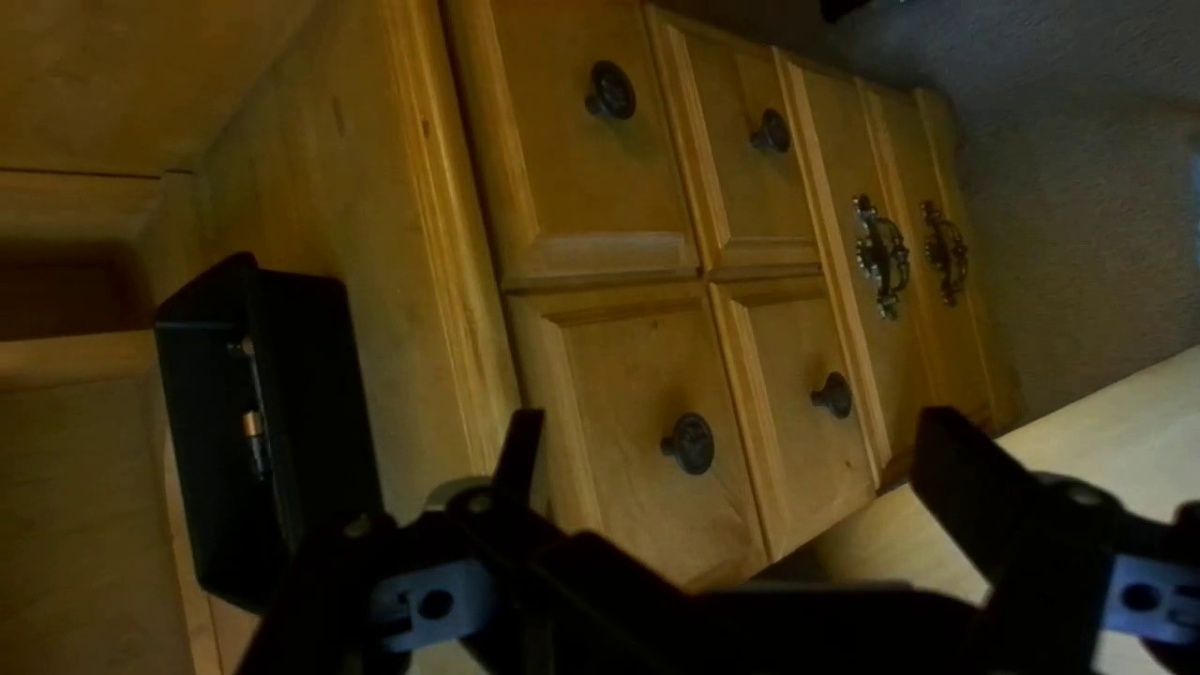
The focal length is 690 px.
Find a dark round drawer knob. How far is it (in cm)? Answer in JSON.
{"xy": [692, 442], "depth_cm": 34.5}
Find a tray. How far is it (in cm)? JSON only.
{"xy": [323, 393], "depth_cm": 32.5}
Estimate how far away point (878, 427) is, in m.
0.518
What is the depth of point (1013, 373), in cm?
77.7
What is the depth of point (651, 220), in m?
0.378
